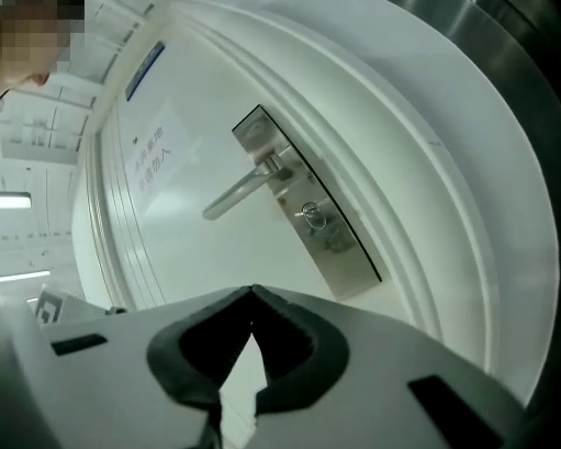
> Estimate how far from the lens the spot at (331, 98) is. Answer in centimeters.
16.9 centimeters
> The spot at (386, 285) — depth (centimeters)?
21.2 centimeters
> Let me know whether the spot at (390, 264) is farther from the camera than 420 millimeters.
no
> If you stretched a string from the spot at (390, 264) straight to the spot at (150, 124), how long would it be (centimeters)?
64.0 centimeters
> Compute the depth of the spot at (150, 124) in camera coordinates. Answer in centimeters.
35.0 centimeters
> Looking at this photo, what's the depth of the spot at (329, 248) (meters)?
0.227 meters
